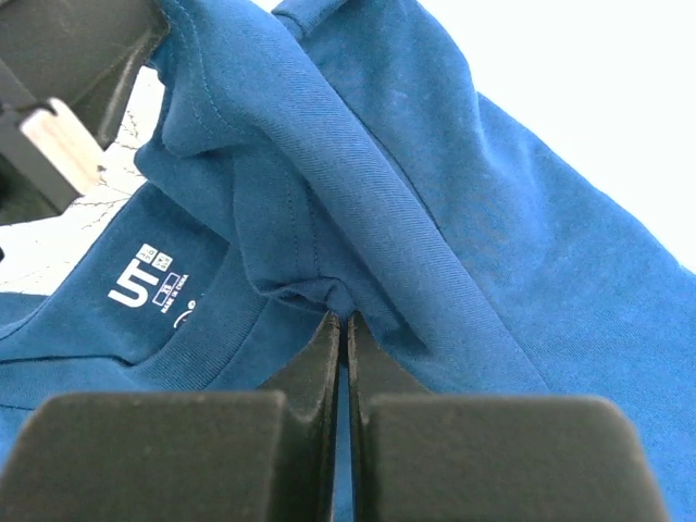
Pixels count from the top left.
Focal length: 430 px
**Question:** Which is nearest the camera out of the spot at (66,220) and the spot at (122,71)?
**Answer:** The closer one is the spot at (122,71).

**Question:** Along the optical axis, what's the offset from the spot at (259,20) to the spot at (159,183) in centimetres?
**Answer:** The spot at (159,183) is farther by 2.6 cm.

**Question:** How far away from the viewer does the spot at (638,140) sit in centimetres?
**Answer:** Looks like 16.2 cm.

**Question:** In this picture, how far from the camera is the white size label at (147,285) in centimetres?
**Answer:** The depth is 15.8 cm.

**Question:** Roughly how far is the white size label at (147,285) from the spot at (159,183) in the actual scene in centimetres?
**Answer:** About 3.9 cm.

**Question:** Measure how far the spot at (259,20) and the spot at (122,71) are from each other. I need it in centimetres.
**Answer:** That's roughly 4.6 cm.

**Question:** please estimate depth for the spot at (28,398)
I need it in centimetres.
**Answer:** 16.3 cm, roughly.

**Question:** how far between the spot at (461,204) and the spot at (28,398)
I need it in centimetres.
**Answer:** It's about 18.4 cm.

